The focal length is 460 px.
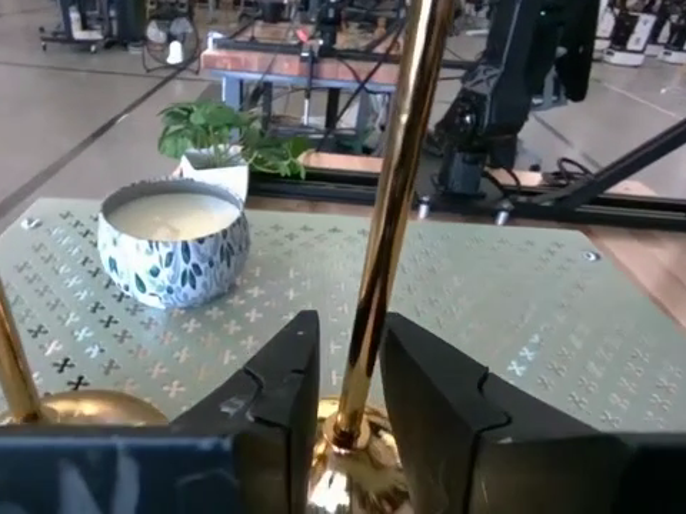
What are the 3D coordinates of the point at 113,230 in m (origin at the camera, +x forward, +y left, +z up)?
(0.168, 0.087, 0.010)

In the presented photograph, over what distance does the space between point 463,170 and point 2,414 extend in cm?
58.3

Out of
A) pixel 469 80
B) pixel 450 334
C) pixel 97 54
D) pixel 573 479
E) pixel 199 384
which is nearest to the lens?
pixel 573 479

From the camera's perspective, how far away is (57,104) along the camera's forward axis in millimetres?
3446

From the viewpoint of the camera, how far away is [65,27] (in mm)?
4852

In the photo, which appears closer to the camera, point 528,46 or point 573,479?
point 573,479

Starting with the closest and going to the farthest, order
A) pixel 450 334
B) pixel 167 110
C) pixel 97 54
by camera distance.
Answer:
pixel 450 334 < pixel 167 110 < pixel 97 54

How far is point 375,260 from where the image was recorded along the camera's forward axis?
87mm

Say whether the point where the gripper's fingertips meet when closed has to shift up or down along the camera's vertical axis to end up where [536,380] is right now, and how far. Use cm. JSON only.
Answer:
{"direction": "down", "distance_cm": 2.6}

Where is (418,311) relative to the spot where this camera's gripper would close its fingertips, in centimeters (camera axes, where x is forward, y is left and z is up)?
(9.6, -3.0, -0.4)

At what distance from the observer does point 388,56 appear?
1633 mm

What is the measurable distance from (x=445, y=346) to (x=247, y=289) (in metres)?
0.134

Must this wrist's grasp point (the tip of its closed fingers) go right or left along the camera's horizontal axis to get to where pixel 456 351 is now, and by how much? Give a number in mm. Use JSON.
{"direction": "right", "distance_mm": 18}

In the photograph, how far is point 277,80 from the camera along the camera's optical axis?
1.563 metres

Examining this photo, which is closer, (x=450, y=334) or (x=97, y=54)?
(x=450, y=334)

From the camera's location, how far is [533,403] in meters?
0.066

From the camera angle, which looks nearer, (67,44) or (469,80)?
(469,80)

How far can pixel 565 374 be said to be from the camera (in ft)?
0.603

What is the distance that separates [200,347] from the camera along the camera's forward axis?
6.76 inches

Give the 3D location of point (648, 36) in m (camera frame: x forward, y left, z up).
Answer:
(4.612, -2.888, 2.099)

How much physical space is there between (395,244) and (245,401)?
39mm

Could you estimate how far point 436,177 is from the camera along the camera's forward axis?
0.668m

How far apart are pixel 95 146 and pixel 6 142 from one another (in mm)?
560

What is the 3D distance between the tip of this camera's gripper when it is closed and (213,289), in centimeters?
9.3

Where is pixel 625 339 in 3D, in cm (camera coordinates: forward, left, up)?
(20.7, -12.1, -3.6)

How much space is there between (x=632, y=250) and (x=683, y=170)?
243.0cm

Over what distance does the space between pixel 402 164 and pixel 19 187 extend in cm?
286.0
